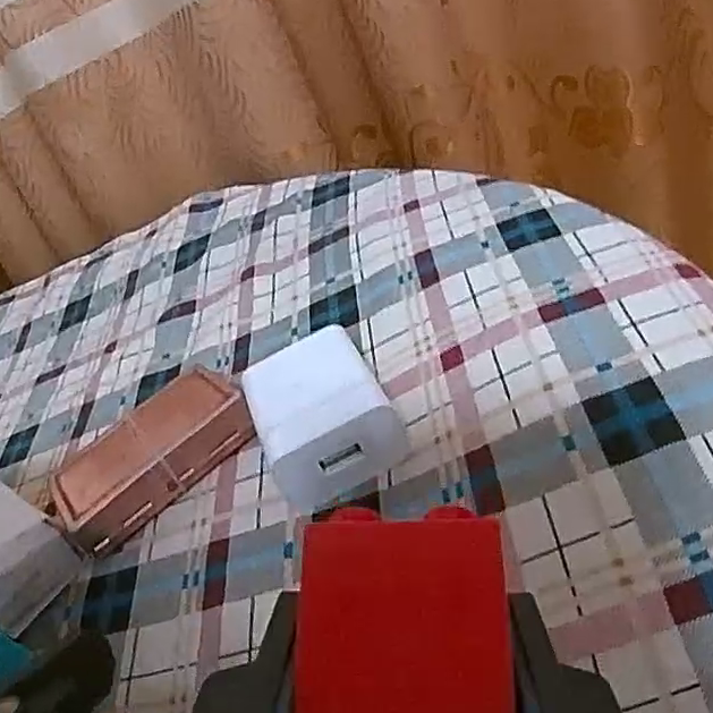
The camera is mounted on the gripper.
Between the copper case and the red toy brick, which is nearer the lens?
red toy brick
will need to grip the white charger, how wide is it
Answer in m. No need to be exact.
0.04
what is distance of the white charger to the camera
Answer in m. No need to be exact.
0.19
